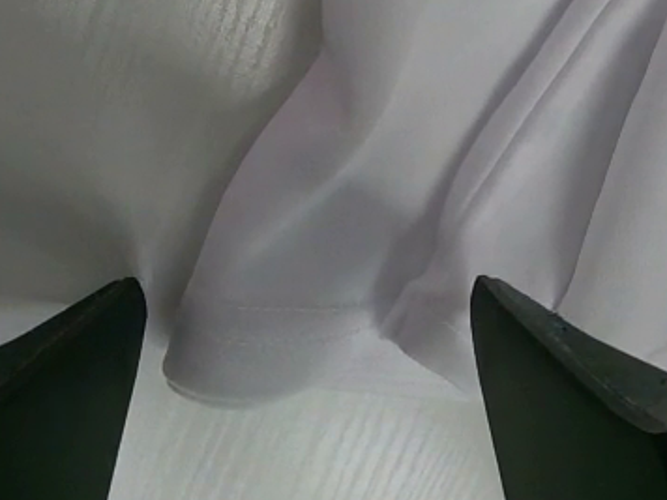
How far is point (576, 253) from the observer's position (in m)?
0.189

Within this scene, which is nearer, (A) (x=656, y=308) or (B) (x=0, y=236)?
(B) (x=0, y=236)

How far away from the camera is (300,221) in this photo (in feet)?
0.533

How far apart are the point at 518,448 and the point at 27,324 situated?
0.097 metres

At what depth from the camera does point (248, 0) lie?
0.447ft

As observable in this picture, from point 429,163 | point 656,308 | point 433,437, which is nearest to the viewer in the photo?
point 429,163

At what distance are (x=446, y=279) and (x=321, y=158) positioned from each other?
0.044 meters

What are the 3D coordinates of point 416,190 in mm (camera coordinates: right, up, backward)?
(19, 14, -169)

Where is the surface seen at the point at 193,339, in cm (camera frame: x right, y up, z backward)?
(-3.1, -2.0, -16.3)

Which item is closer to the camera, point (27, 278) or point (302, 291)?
point (27, 278)

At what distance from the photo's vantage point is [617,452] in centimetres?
8.3

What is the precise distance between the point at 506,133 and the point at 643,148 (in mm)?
36

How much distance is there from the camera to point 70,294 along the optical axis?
0.486 ft

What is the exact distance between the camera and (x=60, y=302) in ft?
0.486

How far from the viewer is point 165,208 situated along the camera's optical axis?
149 millimetres

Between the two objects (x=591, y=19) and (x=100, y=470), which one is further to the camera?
(x=591, y=19)

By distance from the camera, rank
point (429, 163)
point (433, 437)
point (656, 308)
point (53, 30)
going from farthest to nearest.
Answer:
1. point (433, 437)
2. point (656, 308)
3. point (429, 163)
4. point (53, 30)

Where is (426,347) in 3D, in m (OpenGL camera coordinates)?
(0.022, -0.023, -0.178)

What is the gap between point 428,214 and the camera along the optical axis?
17.3cm

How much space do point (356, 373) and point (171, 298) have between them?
5.4 cm

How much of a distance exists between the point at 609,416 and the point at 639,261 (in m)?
0.112

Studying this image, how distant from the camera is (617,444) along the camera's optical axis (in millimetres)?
83

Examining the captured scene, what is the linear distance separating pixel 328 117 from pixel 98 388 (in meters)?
0.071
